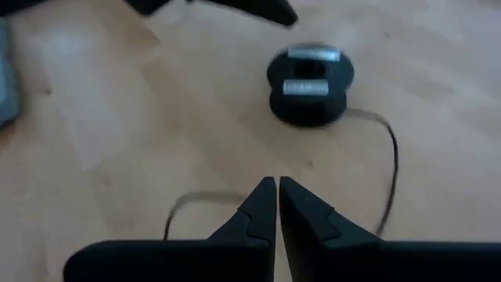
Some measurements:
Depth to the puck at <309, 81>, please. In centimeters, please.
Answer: ~19.6 centimeters
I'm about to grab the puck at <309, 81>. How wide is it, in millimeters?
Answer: ~61 millimeters
